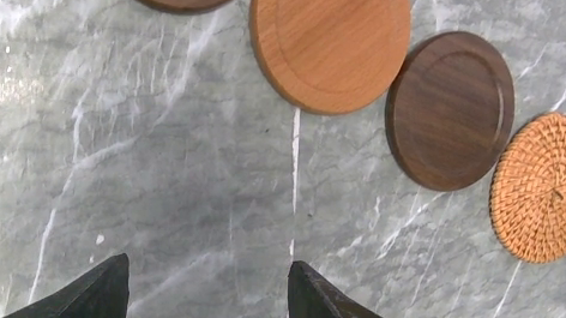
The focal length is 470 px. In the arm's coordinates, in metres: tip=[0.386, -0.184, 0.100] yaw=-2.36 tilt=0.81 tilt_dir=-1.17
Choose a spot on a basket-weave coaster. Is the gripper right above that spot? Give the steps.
Basket-weave coaster: at (548, 177)
Going straight down, the gripper lands at: (152, 226)
Gap right in the picture ≈ 0.257 m
Gap up in the picture ≈ 0.021 m
Picture right, in the arm's axes = (cos(yaw), sin(yaw)) = (cos(-2.36), sin(-2.36)) = (-0.710, -0.704)
Picture up, in the arm's axes = (-sin(yaw), cos(yaw)) = (0.704, -0.710)
Move = gap right × picture right + gap up × picture up = 0.257 × (-0.710, -0.704) + 0.021 × (0.704, -0.710) = (-0.168, -0.196) m
New position = tip + move = (0.386, -0.184) + (-0.168, -0.196) = (0.218, -0.380) m
Length of the move = √((-0.168)² + (-0.196)²) = 0.258 m
Lined up (within 0.02 m)? 0.258 ≥ 0.02, so no
